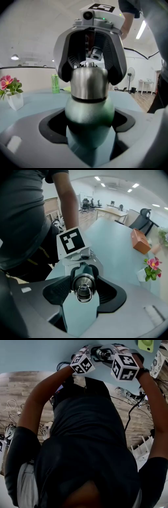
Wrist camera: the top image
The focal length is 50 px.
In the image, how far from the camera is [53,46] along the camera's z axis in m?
3.178

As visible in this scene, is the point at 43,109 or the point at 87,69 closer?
the point at 87,69

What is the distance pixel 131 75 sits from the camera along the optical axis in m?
2.152

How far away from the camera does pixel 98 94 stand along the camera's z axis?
0.208 feet

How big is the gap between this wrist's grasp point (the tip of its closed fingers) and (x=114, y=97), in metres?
0.236

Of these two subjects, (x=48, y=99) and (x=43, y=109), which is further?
(x=48, y=99)

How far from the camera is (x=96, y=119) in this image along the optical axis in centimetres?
6.1

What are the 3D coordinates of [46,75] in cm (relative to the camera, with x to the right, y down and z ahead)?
(-47.3, -9.9, 53.3)

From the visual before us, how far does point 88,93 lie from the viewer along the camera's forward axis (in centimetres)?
6.2

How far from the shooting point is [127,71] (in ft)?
7.520

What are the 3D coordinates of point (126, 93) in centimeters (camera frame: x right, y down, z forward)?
(33.3, 7.8, 31.1)

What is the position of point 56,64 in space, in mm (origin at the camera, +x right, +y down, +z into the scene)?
(-29, -20, 47)

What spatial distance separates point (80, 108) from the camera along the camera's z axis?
65 mm

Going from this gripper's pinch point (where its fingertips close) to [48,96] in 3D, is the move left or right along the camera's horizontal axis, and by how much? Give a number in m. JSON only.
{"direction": "left", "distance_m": 0.262}

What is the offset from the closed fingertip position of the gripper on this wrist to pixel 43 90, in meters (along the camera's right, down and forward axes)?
(-0.426, 0.016, 0.315)

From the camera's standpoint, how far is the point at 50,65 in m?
5.205

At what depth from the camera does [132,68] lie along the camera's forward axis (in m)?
2.091

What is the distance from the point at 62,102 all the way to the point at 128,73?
11.359 ft

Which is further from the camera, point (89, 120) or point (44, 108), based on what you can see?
point (44, 108)

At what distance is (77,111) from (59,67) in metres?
0.063

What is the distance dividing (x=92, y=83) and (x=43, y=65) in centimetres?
733.2

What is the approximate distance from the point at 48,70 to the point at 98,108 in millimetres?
708

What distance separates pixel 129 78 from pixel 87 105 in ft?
11.462

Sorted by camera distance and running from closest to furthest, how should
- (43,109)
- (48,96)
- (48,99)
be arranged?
(43,109)
(48,99)
(48,96)

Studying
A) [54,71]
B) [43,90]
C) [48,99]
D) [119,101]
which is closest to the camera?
[119,101]

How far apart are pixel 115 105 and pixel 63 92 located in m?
0.382

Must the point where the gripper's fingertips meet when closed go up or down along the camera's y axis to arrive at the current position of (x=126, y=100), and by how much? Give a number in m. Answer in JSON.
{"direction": "down", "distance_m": 0.041}
